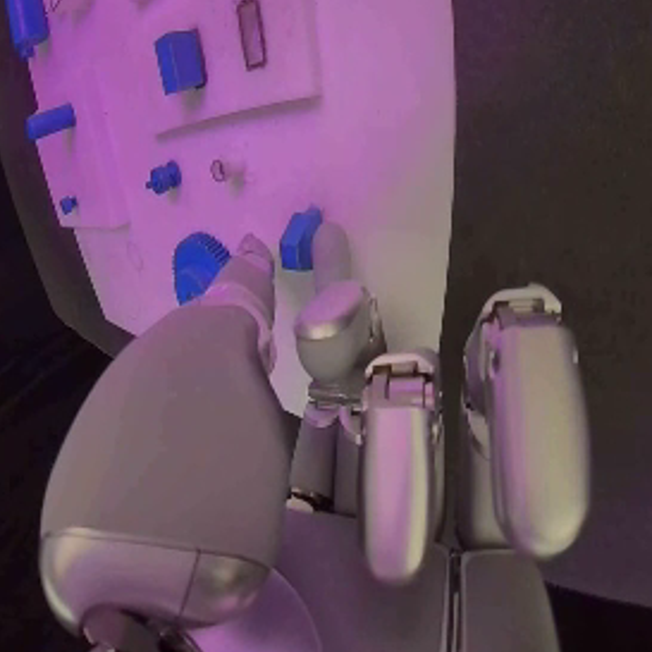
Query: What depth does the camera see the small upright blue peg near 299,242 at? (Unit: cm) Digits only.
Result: 13.4
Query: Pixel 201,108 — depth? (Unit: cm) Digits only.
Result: 14.1
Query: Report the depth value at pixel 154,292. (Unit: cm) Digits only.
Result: 24.8
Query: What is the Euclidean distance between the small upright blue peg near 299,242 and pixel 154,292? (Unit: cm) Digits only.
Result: 17.5
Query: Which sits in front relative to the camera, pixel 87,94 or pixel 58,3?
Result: pixel 58,3
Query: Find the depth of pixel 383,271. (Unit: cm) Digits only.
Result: 14.8
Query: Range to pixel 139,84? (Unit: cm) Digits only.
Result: 15.4
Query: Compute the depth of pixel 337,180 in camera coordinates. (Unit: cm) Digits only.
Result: 13.7
